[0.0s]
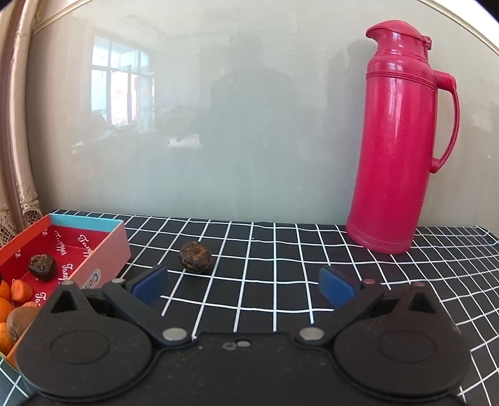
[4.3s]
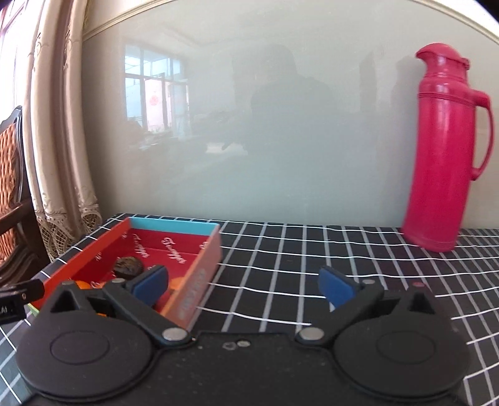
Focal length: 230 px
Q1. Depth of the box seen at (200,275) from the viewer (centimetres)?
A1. 26.1 centimeters

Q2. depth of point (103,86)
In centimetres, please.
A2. 47.1 centimeters

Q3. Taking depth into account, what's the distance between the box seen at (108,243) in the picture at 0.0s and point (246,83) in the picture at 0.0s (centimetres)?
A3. 33.4 centimeters

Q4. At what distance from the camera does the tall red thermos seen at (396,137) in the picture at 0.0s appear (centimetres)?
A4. 27.3 centimeters

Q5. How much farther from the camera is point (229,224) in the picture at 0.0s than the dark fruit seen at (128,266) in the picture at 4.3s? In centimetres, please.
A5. 12.6 centimeters

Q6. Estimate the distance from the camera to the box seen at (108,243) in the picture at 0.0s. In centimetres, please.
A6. 24.2 centimeters

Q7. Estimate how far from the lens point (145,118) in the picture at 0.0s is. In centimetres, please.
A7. 39.9 centimeters

